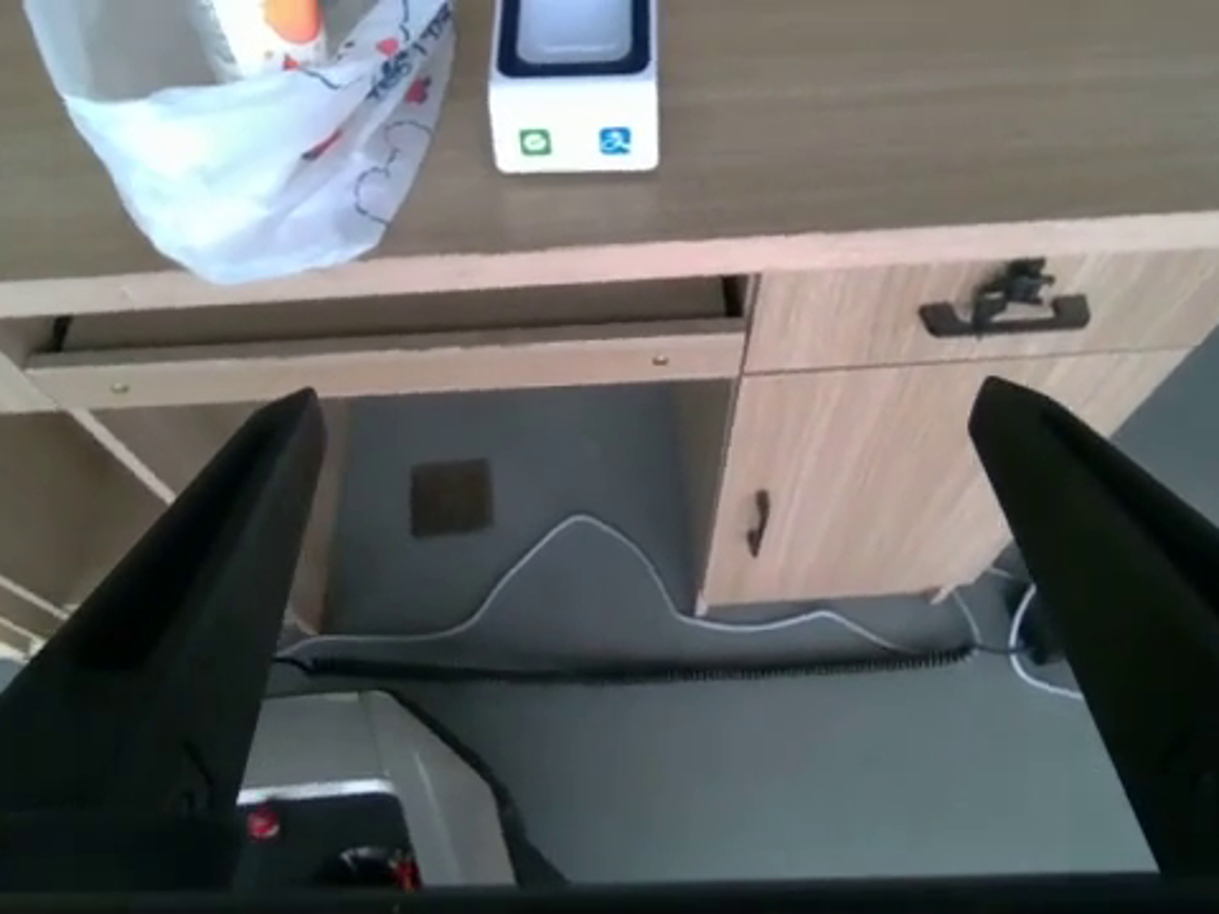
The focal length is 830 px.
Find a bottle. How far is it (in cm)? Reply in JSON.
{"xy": [290, 41], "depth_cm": 43.4}
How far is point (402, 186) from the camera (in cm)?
48.7
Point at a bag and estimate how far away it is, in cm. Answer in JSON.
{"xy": [262, 166], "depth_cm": 43.0}
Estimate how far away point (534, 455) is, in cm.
120.1
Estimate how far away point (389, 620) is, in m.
1.098
